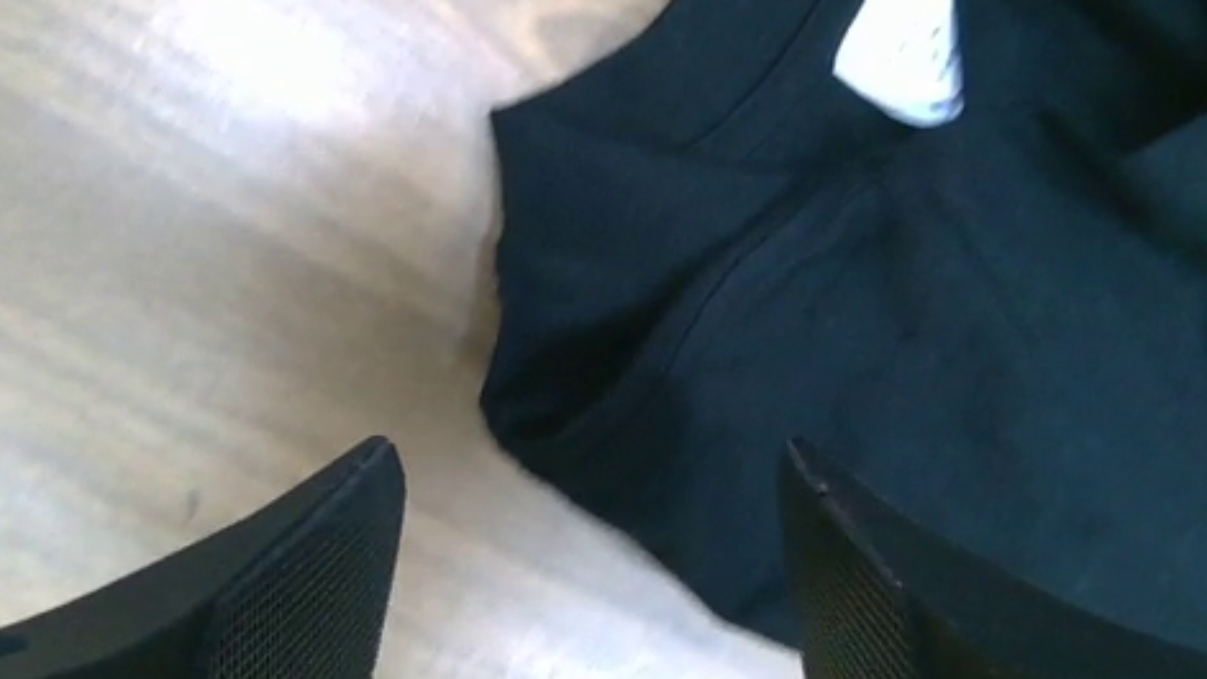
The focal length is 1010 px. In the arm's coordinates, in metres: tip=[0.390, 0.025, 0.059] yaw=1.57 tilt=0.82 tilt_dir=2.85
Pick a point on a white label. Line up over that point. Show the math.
White label: pixel (903, 55)
Where the gripper would land: (531, 418)
Gap right in the picture ≈ 0.077 m
Gap up in the picture ≈ 0.069 m
Picture right, in the arm's axes = (cos(yaw), sin(yaw)) = (cos(1.57), sin(1.57)) = (0.001, 1.000)
Picture up, in the arm's axes = (-sin(yaw), cos(yaw)) = (-1.000, 0.001)
Move = gap right · picture right + gap up · picture up = 0.077 · (0.001, 1.000) + 0.069 · (-1.000, 0.001) = (-0.069, 0.077) m
Target = tip + move = (0.390, 0.025) + (-0.069, 0.077) = (0.321, 0.102) m
Length of the move = √((-0.069)² + 0.077²) = 0.103 m
Lined up before moving (within 0.02 m)? 0.103 ≥ 0.02, so no
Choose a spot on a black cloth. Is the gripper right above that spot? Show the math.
Black cloth: pixel (1108, 319)
Where the gripper would land: (531, 418)
Gap right in the picture ≈ 0.123 m
Gap up in the picture ≈ 0.015 m
Picture right, in the arm's axes = (cos(yaw), sin(yaw)) = (cos(1.57), sin(1.57)) = (0.001, 1.000)
Picture up, in the arm's axes = (-sin(yaw), cos(yaw)) = (-1.000, 0.001)
Move = gap right · picture right + gap up · picture up = 0.123 · (0.001, 1.000) + 0.015 · (-1.000, 0.001) = (-0.015, 0.123) m
Target = tip + move = (0.390, 0.025) + (-0.015, 0.123) = (0.375, 0.148) m
Length of the move = √((-0.015)² + 0.123²) = 0.124 m
Lined up (within 0.02 m)? 0.124 ≥ 0.02, so no
